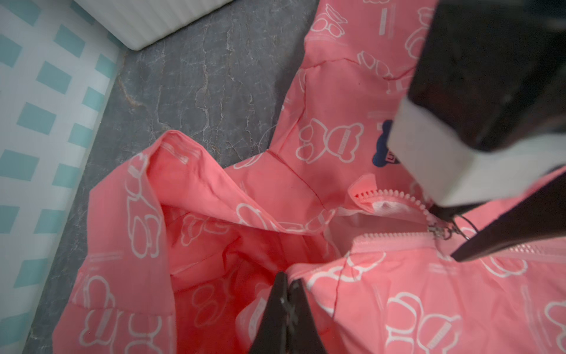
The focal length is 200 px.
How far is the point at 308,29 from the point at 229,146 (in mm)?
184

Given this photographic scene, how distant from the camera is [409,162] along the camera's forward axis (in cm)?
6.3

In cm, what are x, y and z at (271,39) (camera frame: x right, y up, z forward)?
(-1.7, 17.4, 27.6)

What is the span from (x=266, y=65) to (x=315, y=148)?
139mm

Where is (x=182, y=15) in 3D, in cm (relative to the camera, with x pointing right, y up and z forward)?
(-15.9, 23.0, 30.8)

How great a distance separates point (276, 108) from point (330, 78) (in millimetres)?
69

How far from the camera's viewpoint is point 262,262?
18.1 cm

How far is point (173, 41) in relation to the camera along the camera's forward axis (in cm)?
30.7

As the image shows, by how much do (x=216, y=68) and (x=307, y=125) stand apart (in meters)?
0.162

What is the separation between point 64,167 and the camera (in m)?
0.286

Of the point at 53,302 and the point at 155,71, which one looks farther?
the point at 155,71

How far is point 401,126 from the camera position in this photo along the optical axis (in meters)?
0.064

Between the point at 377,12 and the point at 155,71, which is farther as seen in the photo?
the point at 155,71

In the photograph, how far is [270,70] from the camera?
262mm

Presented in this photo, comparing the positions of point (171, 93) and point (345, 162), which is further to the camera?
point (171, 93)

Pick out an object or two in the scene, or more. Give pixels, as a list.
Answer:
- slider (441, 228)

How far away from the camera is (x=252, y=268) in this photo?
0.610 feet

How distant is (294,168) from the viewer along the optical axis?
0.205 metres
